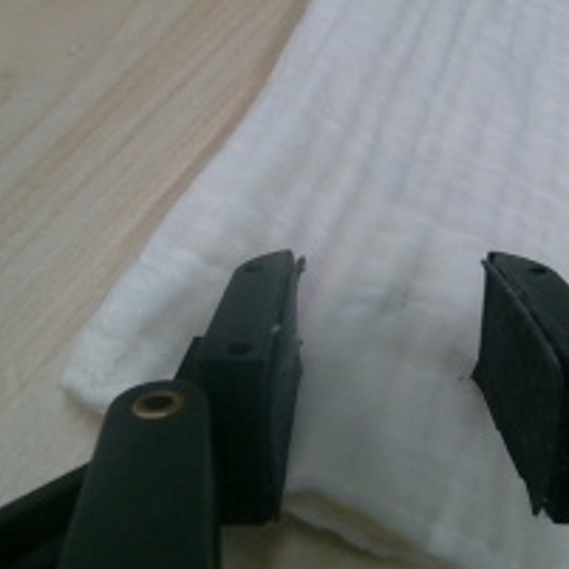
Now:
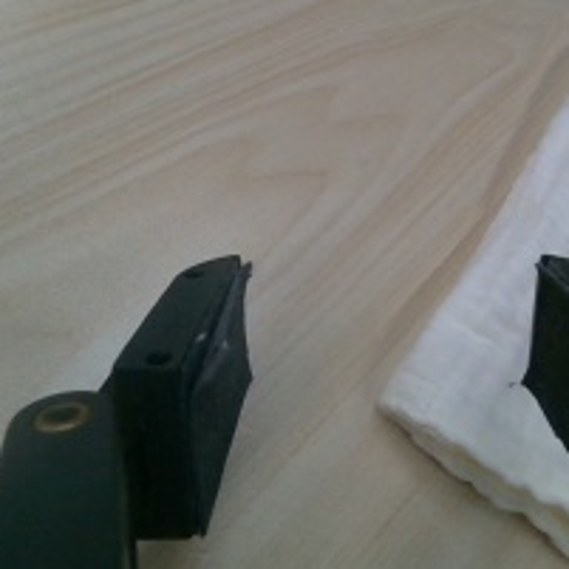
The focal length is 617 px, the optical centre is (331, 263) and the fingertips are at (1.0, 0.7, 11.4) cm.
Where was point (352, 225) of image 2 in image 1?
[54, 134]
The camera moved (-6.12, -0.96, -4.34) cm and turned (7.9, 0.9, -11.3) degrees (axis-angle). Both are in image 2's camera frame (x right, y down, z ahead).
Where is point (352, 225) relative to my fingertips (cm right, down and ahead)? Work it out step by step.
Same point in image 1: (54, 134)
Lens distortion: small
With the camera's turn undone = (54, 134) rotated by (-7.9, -0.9, 11.3) degrees = (71, 168)
Disparity in x = 71 − 352 = -281 px
Pixels from centre = 71 − 331 = -260 px
Depth = (focal length × move right − pixels from centre × move ahead) / disparity = (617 × (-6.12) − (-260) × (-4.34)) / (-281) = (-3776.04 − 1128.4) / (-281) = -4904.44 / (-281) = 17.5 cm
Right of the camera = (x − centre x) × depth / focal length = (352 − 331) × 17.5 / 617 = 0.6 cm
Down from the camera = (y − centre y) × depth / focal length = (225 − 263) × 17.5 / 617 = -1.1 cm
Offset = (right, down, depth) − fingertips = (0.6, -1.1, 17.5) − (1.0, 0.7, 11.4) = (-0.4, -1.8, 6.1) cm
Would closing now pinch that exact spot? no
